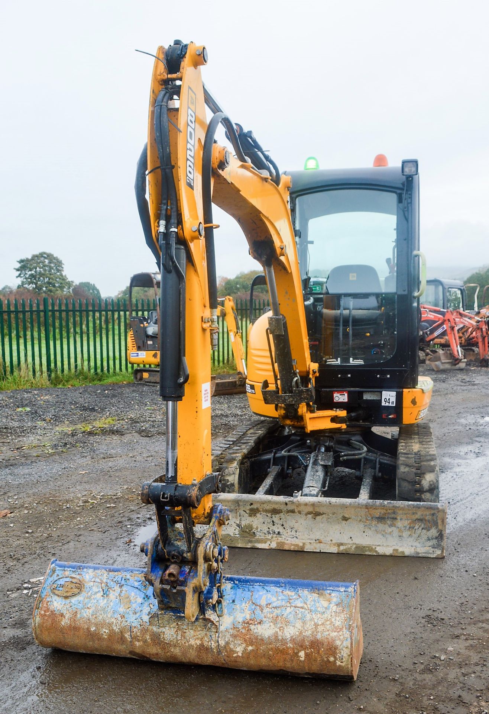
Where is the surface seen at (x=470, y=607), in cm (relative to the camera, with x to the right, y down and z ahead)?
(134, 149, 347)

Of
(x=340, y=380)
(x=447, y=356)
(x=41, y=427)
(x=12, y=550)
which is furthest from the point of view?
(x=447, y=356)

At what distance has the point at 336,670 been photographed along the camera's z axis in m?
2.70

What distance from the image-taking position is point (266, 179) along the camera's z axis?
12.7 feet

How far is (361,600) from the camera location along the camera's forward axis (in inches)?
140

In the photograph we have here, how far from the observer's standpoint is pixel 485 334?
16141 millimetres

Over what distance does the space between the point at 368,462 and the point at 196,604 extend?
3012mm

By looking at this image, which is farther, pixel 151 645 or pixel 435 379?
pixel 435 379

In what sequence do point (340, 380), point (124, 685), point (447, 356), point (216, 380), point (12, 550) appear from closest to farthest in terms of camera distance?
point (124, 685)
point (12, 550)
point (340, 380)
point (216, 380)
point (447, 356)

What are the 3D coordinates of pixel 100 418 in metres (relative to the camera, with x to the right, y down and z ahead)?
(-2.29, 0.98, 9.30)

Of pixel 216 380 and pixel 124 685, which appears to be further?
pixel 216 380

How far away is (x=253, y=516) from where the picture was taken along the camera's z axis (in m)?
4.29

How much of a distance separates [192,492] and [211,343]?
2.52ft

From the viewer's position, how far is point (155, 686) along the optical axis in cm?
277

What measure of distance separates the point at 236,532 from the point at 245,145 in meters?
2.69

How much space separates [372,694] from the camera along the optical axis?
2.70m

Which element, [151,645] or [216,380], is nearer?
[151,645]

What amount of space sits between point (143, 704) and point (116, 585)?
0.58 metres

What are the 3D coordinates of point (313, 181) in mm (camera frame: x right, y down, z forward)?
(628, -1605, 5355)

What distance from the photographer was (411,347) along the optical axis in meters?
5.08

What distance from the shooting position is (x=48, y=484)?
5961mm

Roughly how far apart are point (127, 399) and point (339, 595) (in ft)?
28.2

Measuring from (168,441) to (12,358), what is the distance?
1122 centimetres
